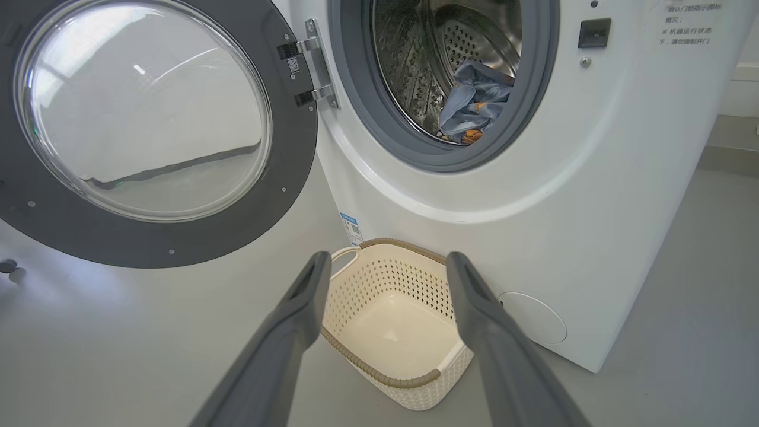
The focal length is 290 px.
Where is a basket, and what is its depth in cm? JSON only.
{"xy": [388, 325], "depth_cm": 56.4}
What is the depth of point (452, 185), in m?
0.416
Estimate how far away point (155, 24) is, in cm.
33.6
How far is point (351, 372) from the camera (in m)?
0.492
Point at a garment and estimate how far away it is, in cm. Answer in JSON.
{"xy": [481, 92], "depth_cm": 40.6}
